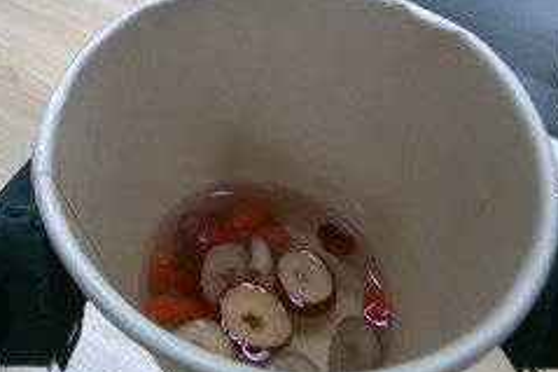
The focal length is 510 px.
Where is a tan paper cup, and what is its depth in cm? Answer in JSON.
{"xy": [302, 85], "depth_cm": 12.3}
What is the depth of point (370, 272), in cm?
13.2
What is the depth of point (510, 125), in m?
0.079
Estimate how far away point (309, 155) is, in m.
0.138
